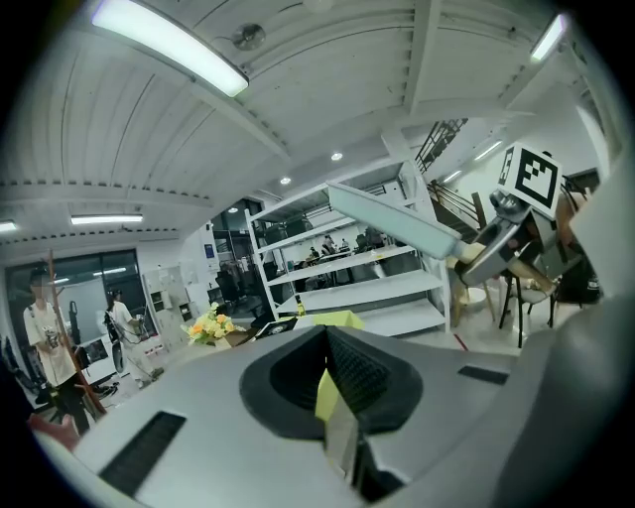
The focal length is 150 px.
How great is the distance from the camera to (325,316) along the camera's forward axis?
3.298 feet

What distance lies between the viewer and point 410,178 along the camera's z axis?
151.6cm

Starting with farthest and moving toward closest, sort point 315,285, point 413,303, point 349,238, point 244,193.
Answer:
point 349,238, point 315,285, point 244,193, point 413,303

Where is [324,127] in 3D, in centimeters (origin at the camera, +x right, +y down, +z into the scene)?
(7.1, -183.3, 179.3)

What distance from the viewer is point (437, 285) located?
127.1 centimetres

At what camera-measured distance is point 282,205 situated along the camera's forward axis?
5.346 feet

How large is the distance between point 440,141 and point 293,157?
5.167 metres

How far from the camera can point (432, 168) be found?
13.930 ft

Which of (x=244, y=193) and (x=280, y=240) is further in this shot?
(x=244, y=193)

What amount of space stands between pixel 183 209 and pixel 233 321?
2746 mm

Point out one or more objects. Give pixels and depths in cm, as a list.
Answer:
- pan [392, 218]: 16.1 cm

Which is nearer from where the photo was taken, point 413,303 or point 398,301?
point 413,303

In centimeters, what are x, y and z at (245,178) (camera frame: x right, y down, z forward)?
(-134.8, -137.4, 238.5)

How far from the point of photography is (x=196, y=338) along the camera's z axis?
42.6 cm

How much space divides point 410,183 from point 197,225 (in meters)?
4.414

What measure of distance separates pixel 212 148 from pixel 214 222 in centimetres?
421.5

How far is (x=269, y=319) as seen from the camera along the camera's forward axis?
6.962ft

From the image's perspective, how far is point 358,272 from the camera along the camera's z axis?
480.5 centimetres
